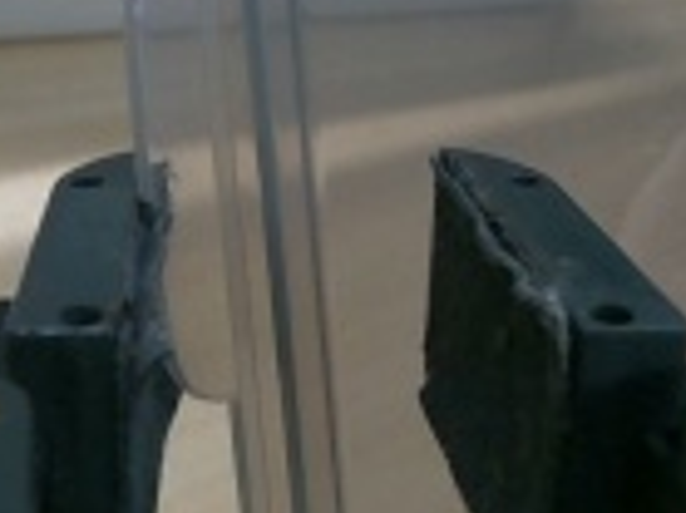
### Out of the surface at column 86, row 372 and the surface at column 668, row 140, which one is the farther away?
My answer is the surface at column 668, row 140.

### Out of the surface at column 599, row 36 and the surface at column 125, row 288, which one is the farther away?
My answer is the surface at column 599, row 36.

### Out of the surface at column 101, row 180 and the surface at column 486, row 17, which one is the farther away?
My answer is the surface at column 486, row 17.

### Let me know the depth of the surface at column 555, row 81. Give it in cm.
About 17.0 cm.

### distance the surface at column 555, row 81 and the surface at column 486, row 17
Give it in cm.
Approximately 2.3 cm.

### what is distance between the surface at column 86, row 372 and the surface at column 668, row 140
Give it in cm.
Roughly 14.7 cm.

